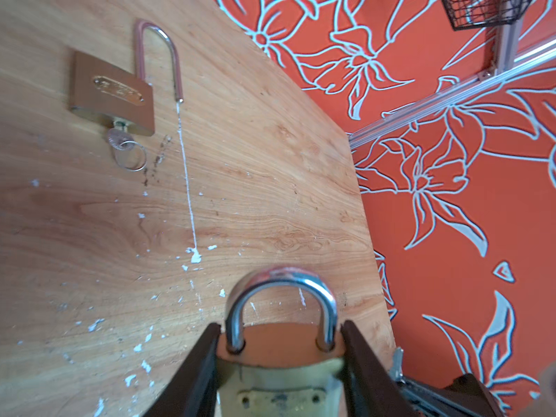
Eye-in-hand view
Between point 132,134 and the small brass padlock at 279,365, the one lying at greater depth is point 132,134.
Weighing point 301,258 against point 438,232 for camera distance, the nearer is point 301,258.
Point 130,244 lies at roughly 0.180 m from the camera.
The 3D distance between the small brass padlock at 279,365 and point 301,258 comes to 0.287 m.
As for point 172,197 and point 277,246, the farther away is point 277,246.
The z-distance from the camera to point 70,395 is 0.138 m.
